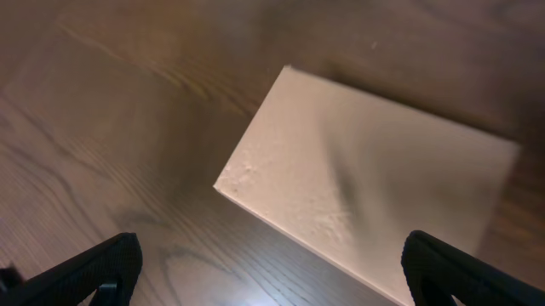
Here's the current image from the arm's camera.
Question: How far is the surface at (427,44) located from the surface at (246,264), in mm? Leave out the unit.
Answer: 342

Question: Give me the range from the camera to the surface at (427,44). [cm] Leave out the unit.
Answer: 33

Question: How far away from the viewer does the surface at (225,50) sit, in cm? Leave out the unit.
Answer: 43

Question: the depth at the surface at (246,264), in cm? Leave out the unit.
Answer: 32

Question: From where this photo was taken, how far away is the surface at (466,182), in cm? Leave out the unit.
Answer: 19

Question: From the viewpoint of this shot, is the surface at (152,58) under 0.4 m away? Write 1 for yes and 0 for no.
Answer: 0

